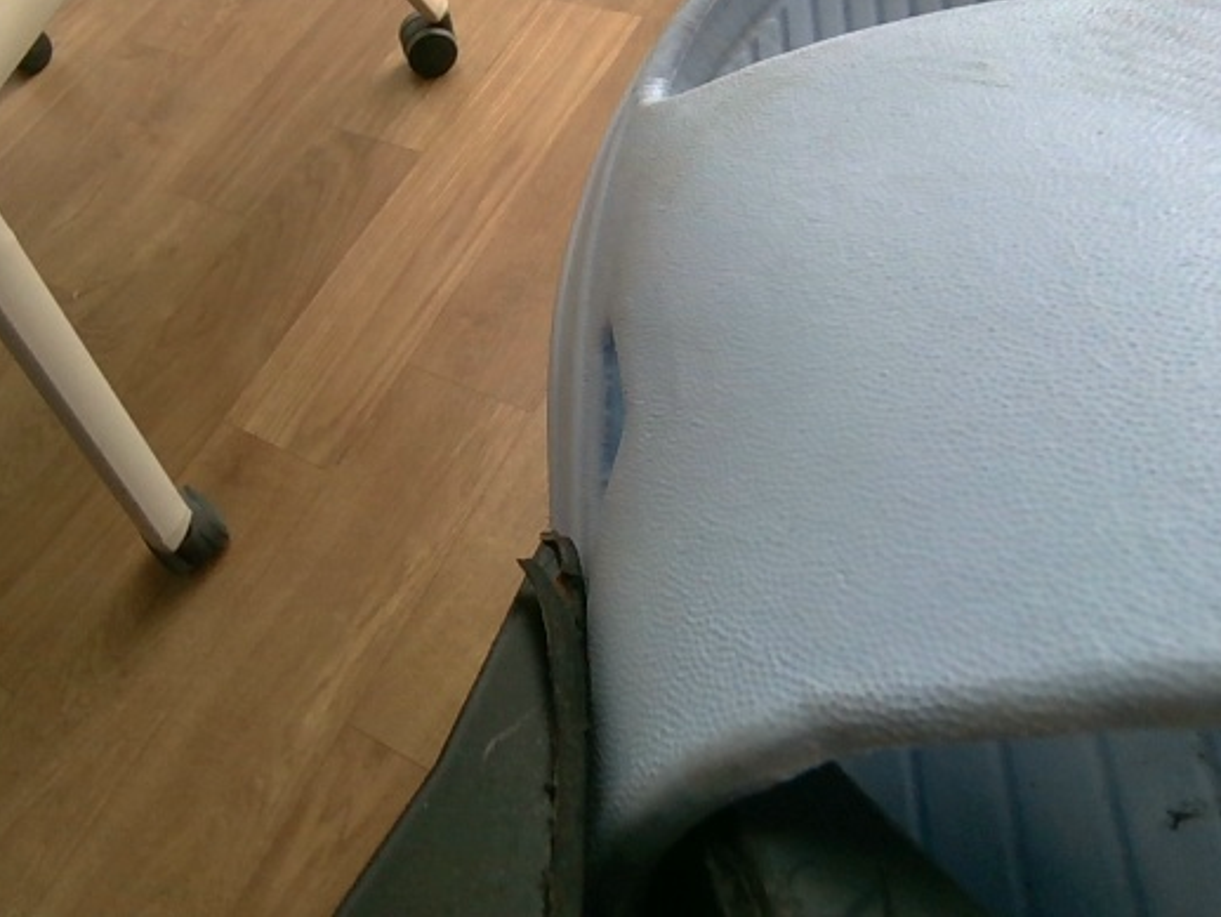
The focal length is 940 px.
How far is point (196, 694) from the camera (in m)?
0.591
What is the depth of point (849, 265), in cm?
7.2
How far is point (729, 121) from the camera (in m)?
0.095
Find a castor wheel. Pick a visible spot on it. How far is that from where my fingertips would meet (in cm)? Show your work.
Where the fingertips would meet: at (587, 561), depth ≈ 10.2 cm
Castor wheel: at (430, 43), depth ≈ 82.6 cm
Forward = object depth - fingertip depth = 82.6 - 10.2 = 72.4 cm
Right of the fingertips ≈ -7.5 cm
Down from the fingertips ≈ -30.2 cm
Total distance = √(forward² + right² + down²) = √(72.4² + (-7.5)² + (-30.2)²) = 78.8 cm
